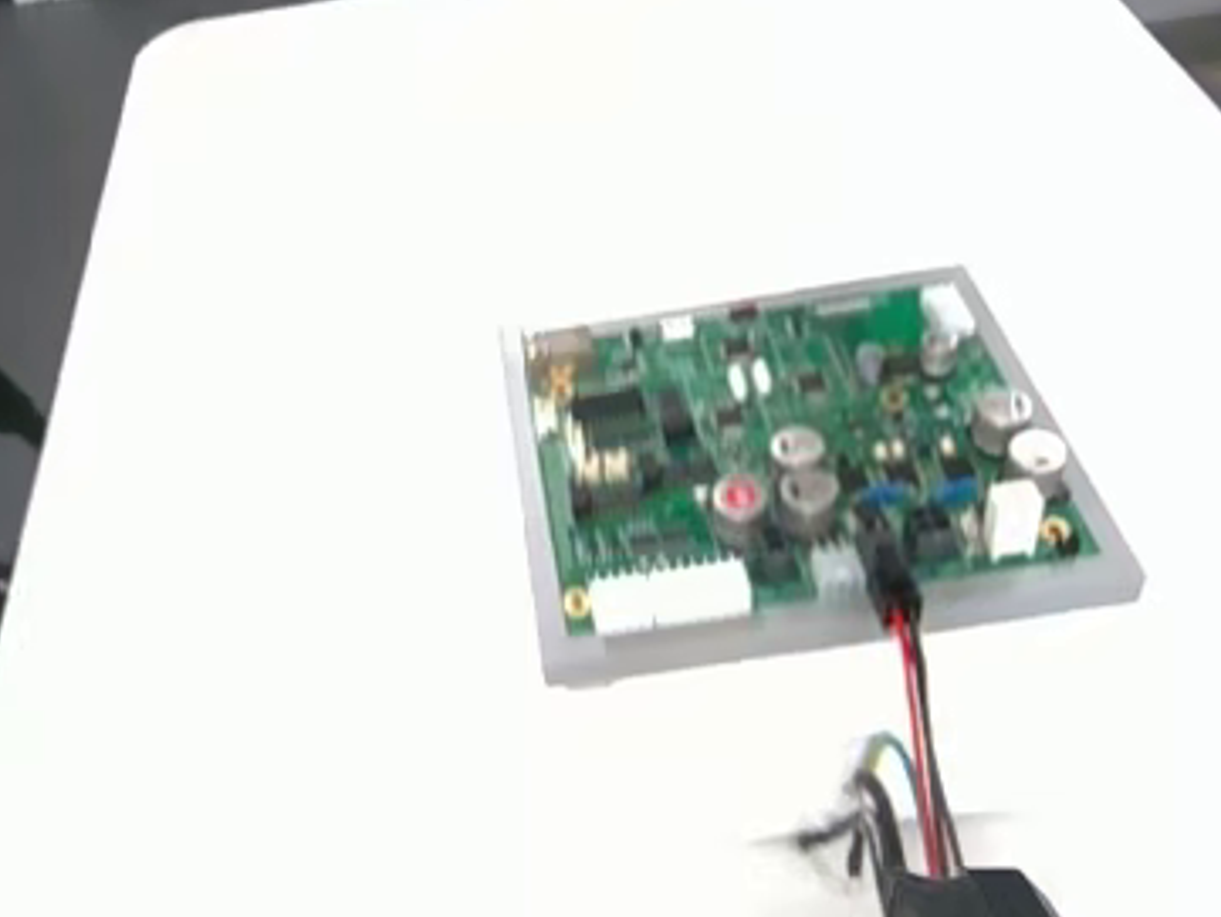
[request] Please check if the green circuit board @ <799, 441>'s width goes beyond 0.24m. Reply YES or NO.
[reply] NO
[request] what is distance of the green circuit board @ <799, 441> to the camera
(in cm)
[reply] It's about 49.0cm away.
